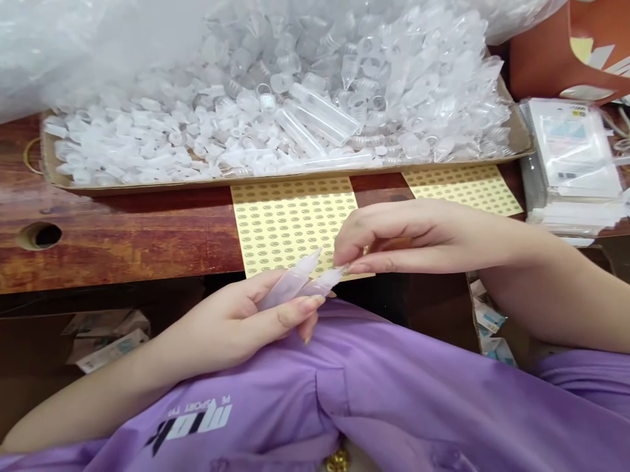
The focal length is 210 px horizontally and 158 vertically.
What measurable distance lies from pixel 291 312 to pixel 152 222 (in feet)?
0.548

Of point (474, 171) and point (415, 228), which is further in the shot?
point (474, 171)

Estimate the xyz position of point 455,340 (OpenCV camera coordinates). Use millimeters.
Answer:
(292, 289, 444)

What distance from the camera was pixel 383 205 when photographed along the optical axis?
0.145 metres

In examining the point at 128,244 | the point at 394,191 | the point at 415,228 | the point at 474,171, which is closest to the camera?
the point at 415,228

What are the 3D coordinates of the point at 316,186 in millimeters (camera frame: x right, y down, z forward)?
(2, -68, 223)

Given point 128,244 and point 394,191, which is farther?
point 394,191

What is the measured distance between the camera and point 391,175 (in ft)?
0.800

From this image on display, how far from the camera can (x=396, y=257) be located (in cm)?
13.3

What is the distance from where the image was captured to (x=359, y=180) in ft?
0.771

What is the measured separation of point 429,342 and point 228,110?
0.340 metres

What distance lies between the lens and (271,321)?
125 millimetres

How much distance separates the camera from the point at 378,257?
0.135 m

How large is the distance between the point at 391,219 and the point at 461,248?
0.044 m

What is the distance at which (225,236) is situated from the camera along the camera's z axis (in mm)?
196

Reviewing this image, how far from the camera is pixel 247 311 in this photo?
5.17 inches

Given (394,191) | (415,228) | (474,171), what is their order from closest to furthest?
(415,228) < (394,191) < (474,171)

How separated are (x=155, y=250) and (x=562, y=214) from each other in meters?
0.417

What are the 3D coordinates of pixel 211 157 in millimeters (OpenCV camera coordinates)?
(-98, -99, 196)

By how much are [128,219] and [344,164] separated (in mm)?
216

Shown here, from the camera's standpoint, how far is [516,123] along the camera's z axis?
261 millimetres

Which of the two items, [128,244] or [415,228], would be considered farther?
[128,244]

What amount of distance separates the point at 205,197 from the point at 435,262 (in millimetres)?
204
